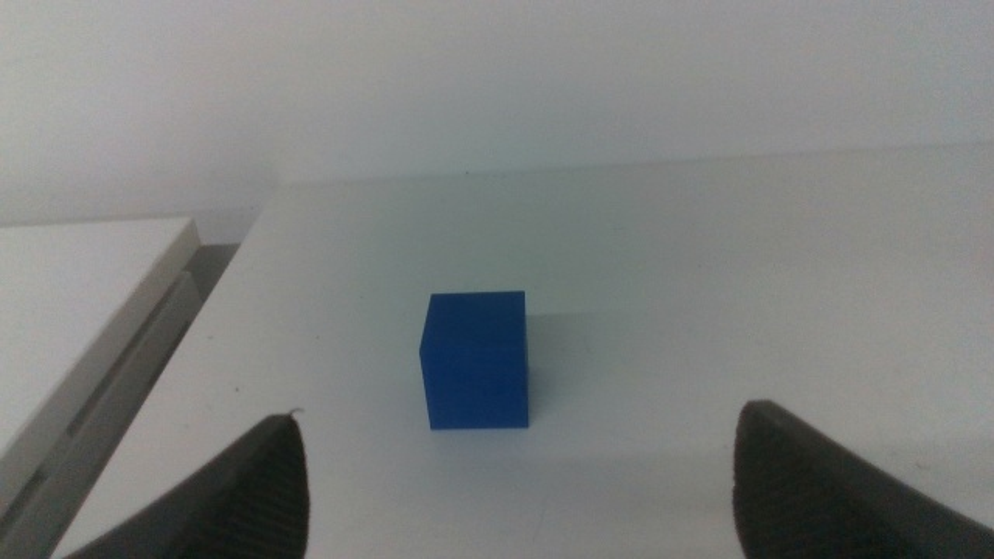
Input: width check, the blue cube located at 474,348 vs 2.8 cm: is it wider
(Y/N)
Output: Y
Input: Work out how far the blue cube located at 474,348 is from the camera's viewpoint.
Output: 32.7 cm
